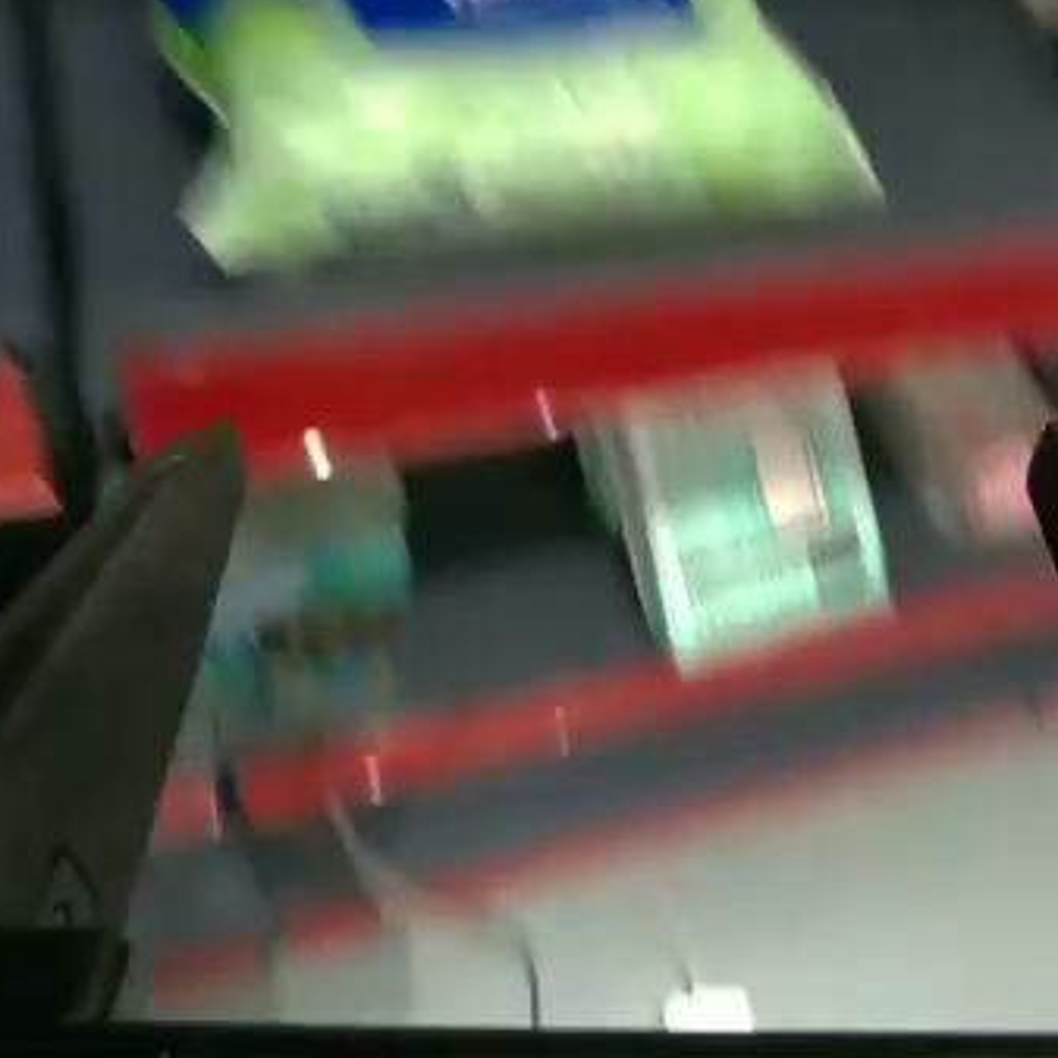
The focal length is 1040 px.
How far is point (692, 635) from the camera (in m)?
0.708
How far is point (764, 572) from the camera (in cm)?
72.9
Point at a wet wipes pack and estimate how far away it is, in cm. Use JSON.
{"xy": [469, 83], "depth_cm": 26.8}
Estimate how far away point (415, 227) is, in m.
0.283
